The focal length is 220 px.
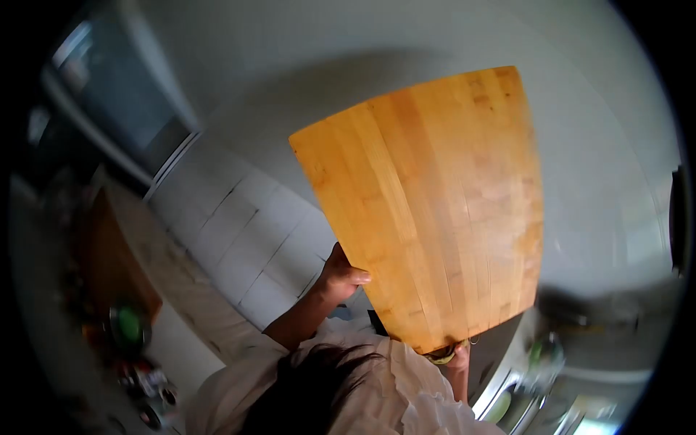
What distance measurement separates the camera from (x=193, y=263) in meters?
1.188

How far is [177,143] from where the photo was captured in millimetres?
1427

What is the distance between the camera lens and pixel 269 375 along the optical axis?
18.8cm

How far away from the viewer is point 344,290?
0.311 m

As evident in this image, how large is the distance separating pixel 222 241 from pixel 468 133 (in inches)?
60.69

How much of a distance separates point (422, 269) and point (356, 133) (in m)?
0.191

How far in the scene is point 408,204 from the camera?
247 mm

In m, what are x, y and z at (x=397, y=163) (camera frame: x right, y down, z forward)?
(0.055, -0.063, 0.230)

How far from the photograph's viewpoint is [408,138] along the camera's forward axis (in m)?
0.219

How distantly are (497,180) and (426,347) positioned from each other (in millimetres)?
318

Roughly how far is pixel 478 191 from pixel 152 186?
2165 millimetres

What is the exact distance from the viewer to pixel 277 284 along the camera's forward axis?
1.396 metres

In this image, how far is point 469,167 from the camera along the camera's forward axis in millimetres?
224

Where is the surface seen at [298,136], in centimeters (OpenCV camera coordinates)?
(-5.2, -9.1, 22.4)

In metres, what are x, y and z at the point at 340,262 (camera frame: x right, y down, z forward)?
(-0.009, 0.054, 0.292)

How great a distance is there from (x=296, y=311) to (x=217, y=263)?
123.8 centimetres

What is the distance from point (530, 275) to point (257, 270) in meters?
1.440

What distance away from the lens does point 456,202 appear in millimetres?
242

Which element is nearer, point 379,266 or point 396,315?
point 379,266
